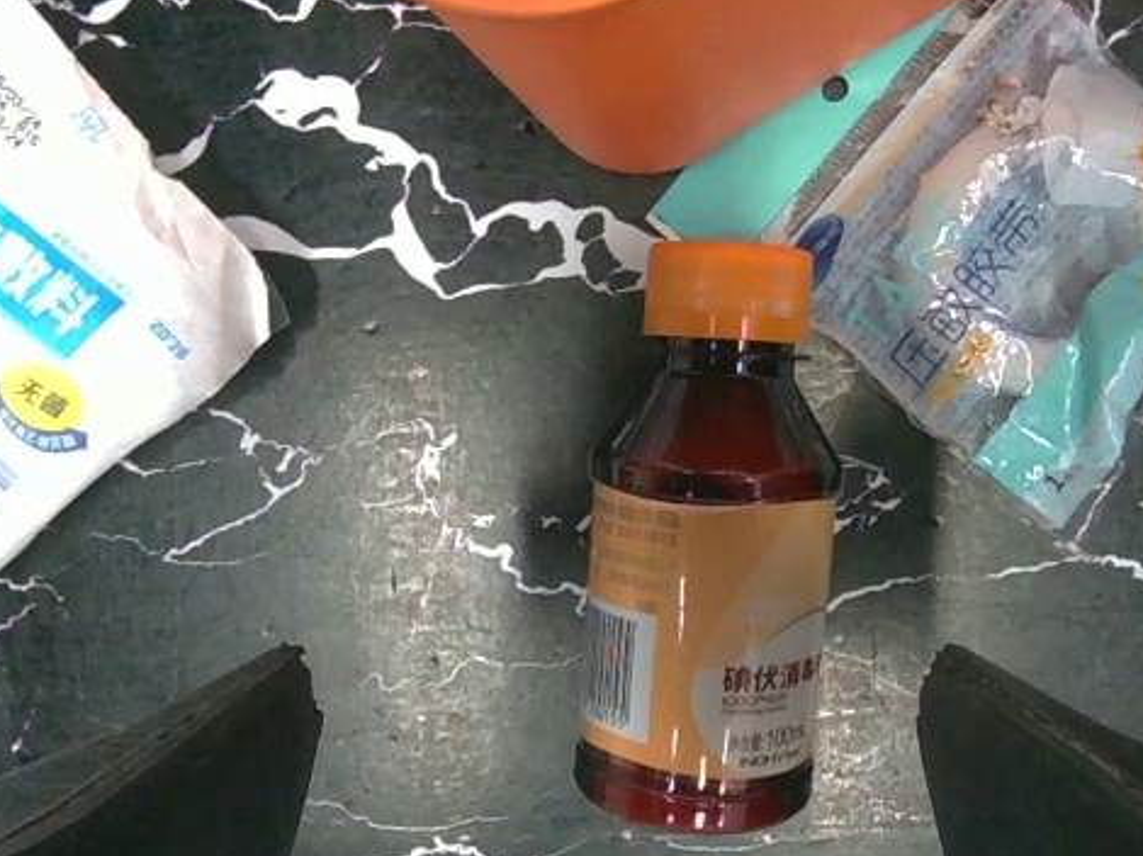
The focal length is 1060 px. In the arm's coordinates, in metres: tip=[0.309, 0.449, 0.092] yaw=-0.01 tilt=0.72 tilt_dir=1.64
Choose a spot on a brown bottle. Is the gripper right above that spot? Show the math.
Brown bottle: at (713, 465)
Spot straight below the gripper: (625, 616)
Gap right in the picture ≈ 0.014 m
Gap up in the picture ≈ 0.026 m
Picture right, in the arm's axes = (cos(yaw), sin(yaw)) = (cos(-0.01), sin(-0.01)) = (1.000, -0.010)
Picture up, in the arm's axes = (-sin(yaw), cos(yaw)) = (0.010, 1.000)
Move = gap right × picture right + gap up × picture up = 0.014 × (1.000, -0.010) + 0.026 × (0.010, 1.000) = (0.014, 0.026) m
New position = tip + move = (0.309, 0.449) + (0.014, 0.026) = (0.323, 0.475) m
Distance to move = √(0.014² + 0.026²) = 0.030 m
Lined up (within 0.02 m)? 0.030 ≥ 0.02, so no
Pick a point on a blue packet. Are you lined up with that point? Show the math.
Blue packet: at (1022, 212)
Spot straight below the gripper: (625, 616)
Gap right in the picture ≈ 0.069 m
Gap up in the picture ≈ 0.069 m
Picture right, in the arm's axes = (cos(yaw), sin(yaw)) = (cos(-0.01), sin(-0.01)) = (1.000, -0.010)
Picture up, in the arm's axes = (-sin(yaw), cos(yaw)) = (0.010, 1.000)
Move = gap right × picture right + gap up × picture up = 0.069 × (1.000, -0.010) + 0.069 × (0.010, 1.000) = (0.070, 0.068) m
New position = tip + move = (0.309, 0.449) + (0.070, 0.068) = (0.379, 0.517) m
Distance to move = √(0.070² + 0.068²) = 0.098 m
Lined up (within 0.02 m)? 0.098 ≥ 0.02, so no
